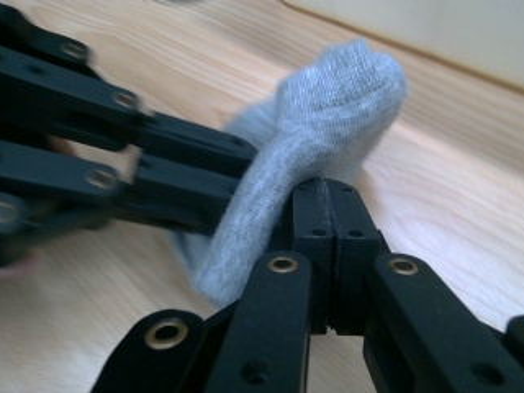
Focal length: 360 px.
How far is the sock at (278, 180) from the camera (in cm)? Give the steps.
Physical size ≈ 7.5 cm
Opposite edges: (199, 288), (374, 51)
Apparent size = √((374 - 199)² + (288 - 51)²) = 295 px
Depth = focal length × physical size / apparent size = 360 × 7.5 / 295 = 9.2 cm
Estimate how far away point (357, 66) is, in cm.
8.7
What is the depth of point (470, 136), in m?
0.15
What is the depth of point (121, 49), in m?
0.21
